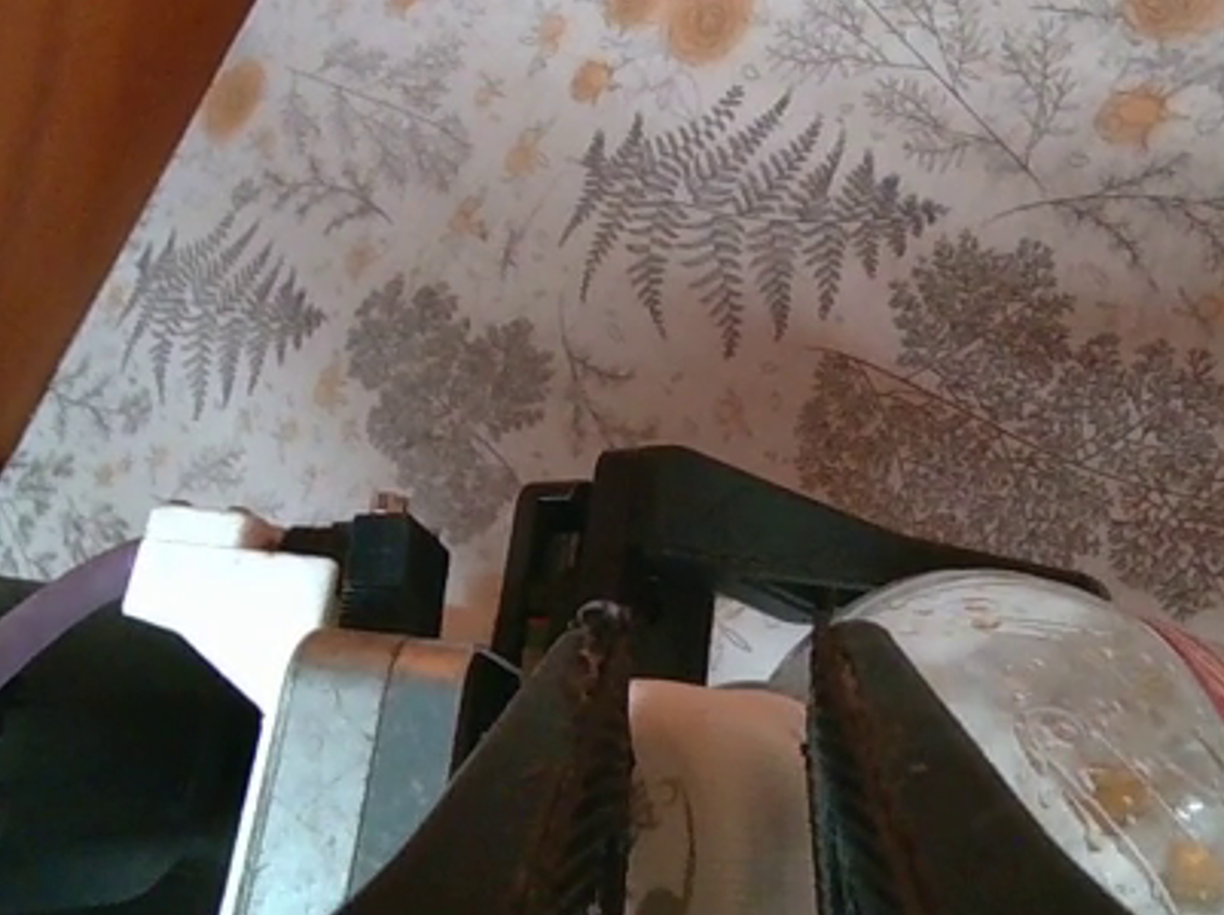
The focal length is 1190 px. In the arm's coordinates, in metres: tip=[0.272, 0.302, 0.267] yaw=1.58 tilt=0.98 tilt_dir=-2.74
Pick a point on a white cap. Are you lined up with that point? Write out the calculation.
White cap: at (712, 861)
Where the gripper would land, going straight down: (1074, 732)
Gap right in the image ≈ -0.008 m
Gap up in the image ≈ -0.014 m
Image right, in the arm's axes = (cos(yaw), sin(yaw)) = (cos(1.58), sin(1.58)) = (-0.009, 1.000)
Image up, in the arm's axes = (-sin(yaw), cos(yaw)) = (-1.000, -0.009)
Move = gap right × image right + gap up × image up = -0.008 × (-0.009, 1.000) + (-0.014) × (-1.000, -0.009) = (0.014, -0.008) m
New position = tip + move = (0.272, 0.302) + (0.014, -0.008) = (0.286, 0.294) m
Distance to move = √(0.014² + (-0.008)²) = 0.016 m
Lined up (within 0.02 m)? 0.016 < 0.02, so yes
